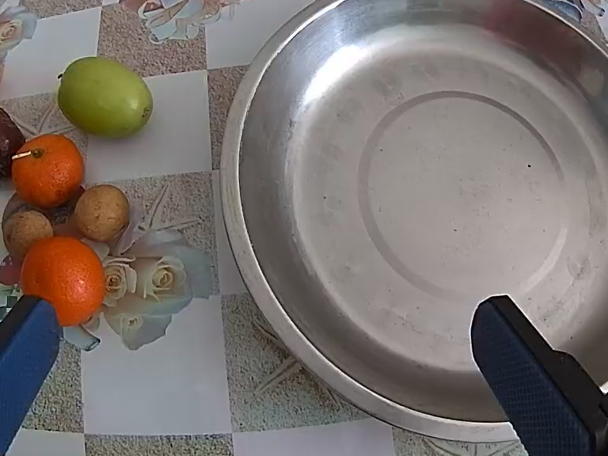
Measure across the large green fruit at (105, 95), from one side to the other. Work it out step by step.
True size ≈ 3.6 cm
Edge pixels: (98, 134), (113, 59)
Size in the image = √((113 − 98)² + (134 − 59)²) = 76 px
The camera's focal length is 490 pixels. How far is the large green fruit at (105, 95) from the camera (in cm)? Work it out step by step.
Depth = focal length × true size ÷ size in the image = 490 × 3.6 ÷ 76 = 23.2 cm
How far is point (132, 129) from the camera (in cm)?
22.1
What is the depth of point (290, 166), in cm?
22.1
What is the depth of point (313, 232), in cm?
20.9
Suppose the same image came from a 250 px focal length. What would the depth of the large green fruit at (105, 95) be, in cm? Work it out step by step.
Depth = focal length × true size ÷ size in the image = 250 × 3.6 ÷ 76 = 11.8 cm
